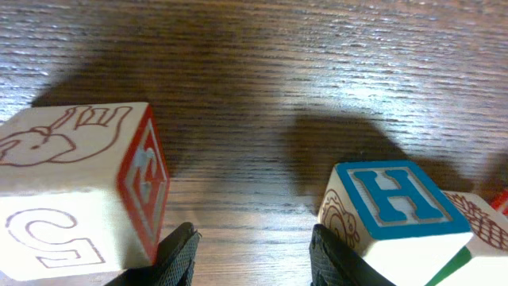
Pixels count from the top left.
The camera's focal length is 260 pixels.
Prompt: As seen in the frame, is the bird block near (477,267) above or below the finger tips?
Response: Below.

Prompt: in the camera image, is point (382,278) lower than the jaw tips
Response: Yes.

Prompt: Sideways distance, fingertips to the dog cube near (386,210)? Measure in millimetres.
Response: Right: 38 millimetres.

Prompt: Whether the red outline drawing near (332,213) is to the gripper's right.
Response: Yes.

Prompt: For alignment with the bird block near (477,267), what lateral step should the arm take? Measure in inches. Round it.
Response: Right: 3 inches.

